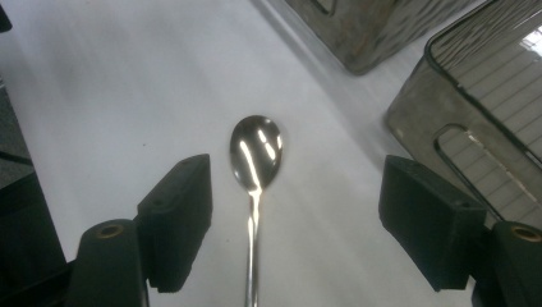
Prompt: Tell me how far into the scene the spot at (64,53) sits, measured from the camera. Answer in a sentence.
Response: That's 236 mm.

Prompt: Please give distance of the spot at (247,267) from the spot at (442,228). Answer in a sentence.
Response: It's about 135 mm.

Prompt: Looking at this photo, what's the depth of the spot at (247,267)? Answer in a sentence.
Response: The depth is 178 mm.

Prompt: What is the depth value of the spot at (221,214)? Answer in a sentence.
Response: It's about 188 mm away.

